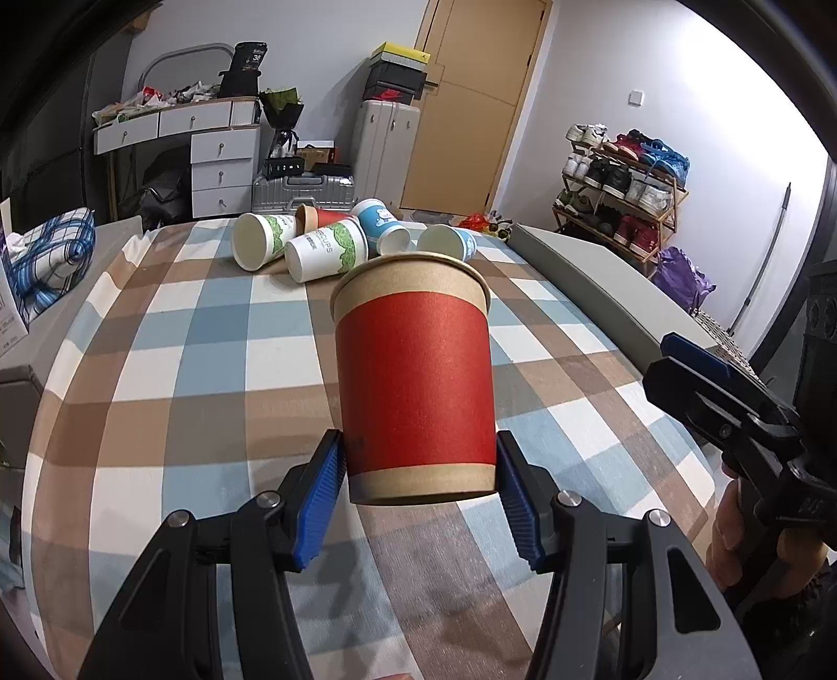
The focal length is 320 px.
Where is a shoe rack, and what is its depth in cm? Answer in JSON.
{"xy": [667, 223], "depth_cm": 103.9}
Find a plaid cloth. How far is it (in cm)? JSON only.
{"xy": [193, 381], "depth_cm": 21.1}
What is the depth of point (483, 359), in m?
0.112
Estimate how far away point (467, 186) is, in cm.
215.7
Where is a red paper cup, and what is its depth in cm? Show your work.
Position in the image: (411, 315)
Endpoints: (339, 384), (491, 371)
Size in the image = √((491 - 339)² + (384 - 371)²) = 153 px
Real size ≈ 5.3 cm
Depth = focal length · real size / size in the image = 320 · 5.3 / 153 = 11.1 cm
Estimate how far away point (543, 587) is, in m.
0.153
